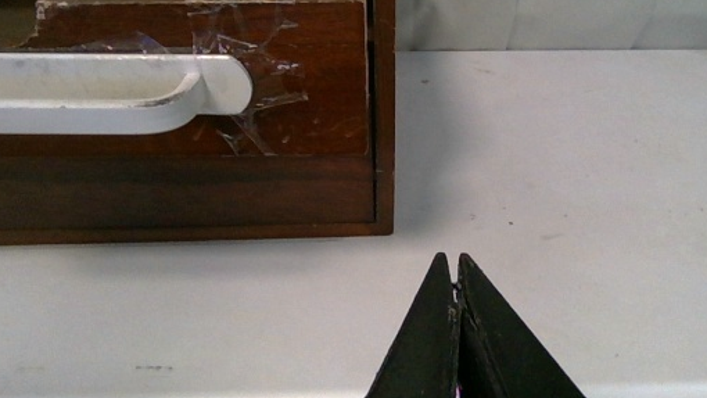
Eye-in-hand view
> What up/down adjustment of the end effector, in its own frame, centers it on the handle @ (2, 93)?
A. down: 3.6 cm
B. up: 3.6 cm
A
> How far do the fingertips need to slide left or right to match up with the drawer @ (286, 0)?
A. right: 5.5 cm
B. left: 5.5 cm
B
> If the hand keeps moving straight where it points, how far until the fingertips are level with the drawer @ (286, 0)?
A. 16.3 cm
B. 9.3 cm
A
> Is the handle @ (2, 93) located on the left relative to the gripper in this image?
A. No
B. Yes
B
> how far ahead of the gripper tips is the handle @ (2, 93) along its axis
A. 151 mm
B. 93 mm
A
